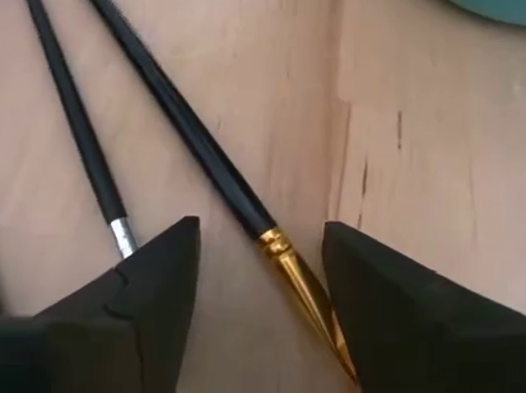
Q: Horizontally in the camera view, the space between the gold ferrule seen at 311,295 and the thin dark-handled brush seen at 93,157 lies on which side of the gold ferrule seen at 311,295, left or right?
a) left
b) right
A: a) left
Q: If the image is given a quarter turn counterclockwise, would the thin dark-handled brush seen at 93,157 end up above or below the gold ferrule seen at 311,295?
a) above
b) below
A: b) below
Q: Swinging the camera to the left, is the silver ferrule seen at 121,229 lost from view later or earlier than the middle of the current shot?
a) earlier
b) later
A: b) later
Q: Would the thin dark-handled brush seen at 93,157 have a smaller row number than the gold ferrule seen at 311,295 in an image array where row 0 is the top?
a) yes
b) no
A: a) yes
